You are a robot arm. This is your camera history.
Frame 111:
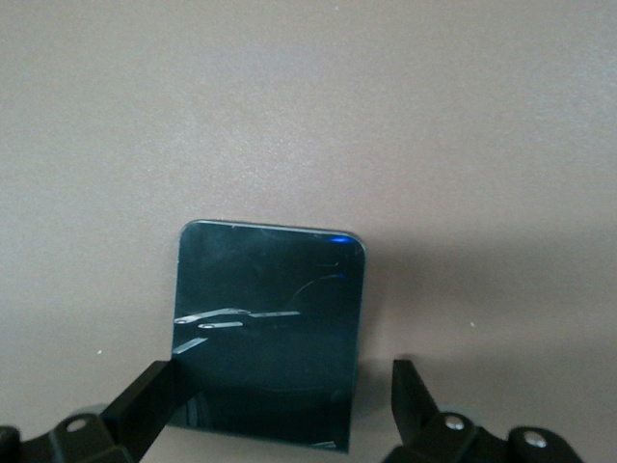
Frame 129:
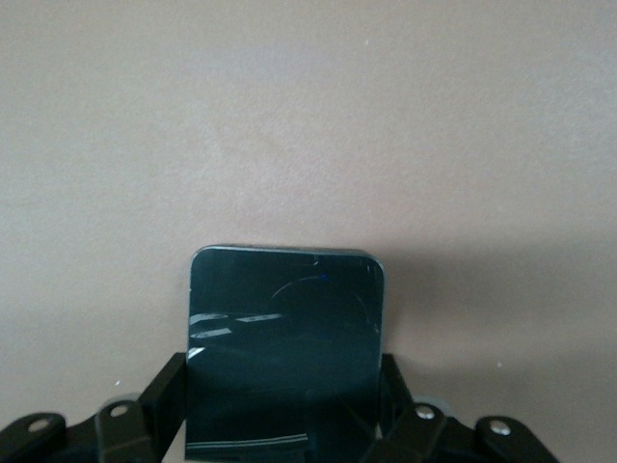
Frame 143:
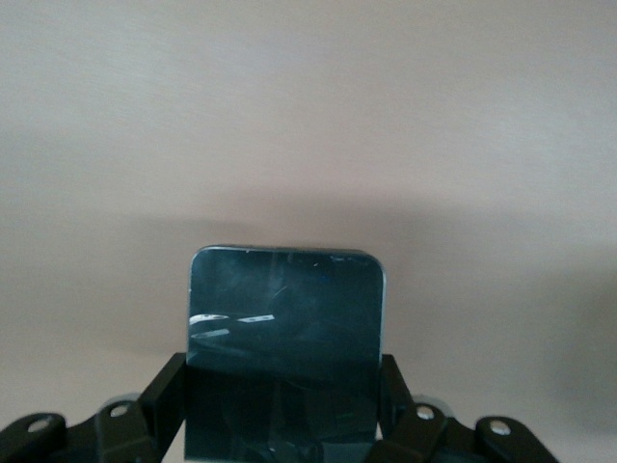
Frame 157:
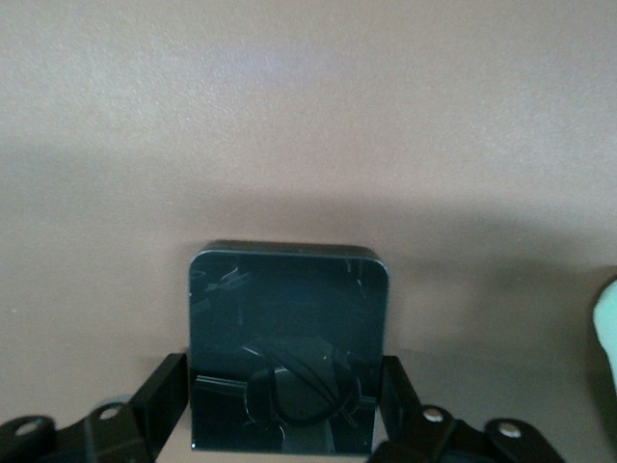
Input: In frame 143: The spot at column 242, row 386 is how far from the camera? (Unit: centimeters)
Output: Close to 14.2 cm.
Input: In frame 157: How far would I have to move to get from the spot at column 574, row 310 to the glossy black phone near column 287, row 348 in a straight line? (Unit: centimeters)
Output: It's about 12.0 cm.
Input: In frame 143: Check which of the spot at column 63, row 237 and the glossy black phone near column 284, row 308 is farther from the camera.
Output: The spot at column 63, row 237, by depth.
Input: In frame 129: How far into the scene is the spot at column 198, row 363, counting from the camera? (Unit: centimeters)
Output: The depth is 14.1 cm.
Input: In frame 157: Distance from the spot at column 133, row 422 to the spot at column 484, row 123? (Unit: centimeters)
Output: Estimated: 15.4 cm.
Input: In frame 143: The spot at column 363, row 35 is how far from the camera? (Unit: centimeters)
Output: It's 20.3 cm away.
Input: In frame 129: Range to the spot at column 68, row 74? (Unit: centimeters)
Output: That's 16.0 cm.
